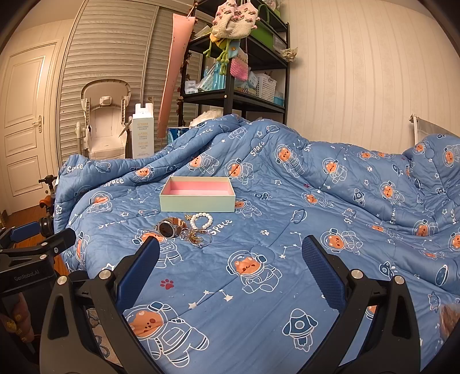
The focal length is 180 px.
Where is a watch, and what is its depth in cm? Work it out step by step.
Location: (170, 227)
Edges: (164, 218), (179, 234)
Apparent size = sqrt((179 - 164)**2 + (234 - 218)**2) = 22 px
Real size ~ 4.6 cm
Depth = focal length * real size / apparent size = 180 * 4.6 / 22 = 37.6 cm
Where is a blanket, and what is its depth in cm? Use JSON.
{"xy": [238, 304], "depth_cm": 20.6}
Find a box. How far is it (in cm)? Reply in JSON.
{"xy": [186, 188], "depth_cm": 58.1}
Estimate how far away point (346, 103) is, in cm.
106.9
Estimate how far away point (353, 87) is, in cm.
98.1
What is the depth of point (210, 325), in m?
0.17
